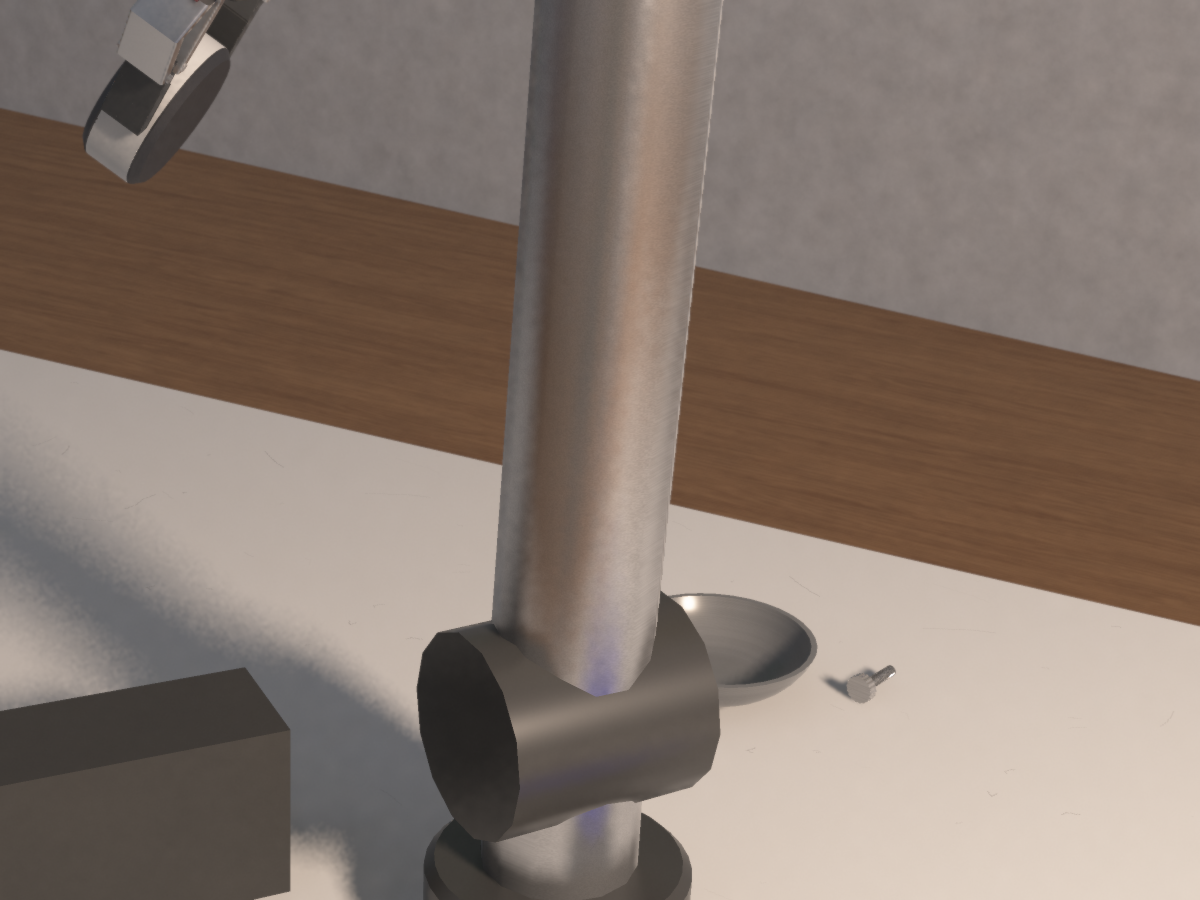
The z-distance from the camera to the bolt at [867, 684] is 42.6 in.
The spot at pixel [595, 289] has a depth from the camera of 29.6 in.
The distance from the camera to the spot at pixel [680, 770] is 33.5 in.
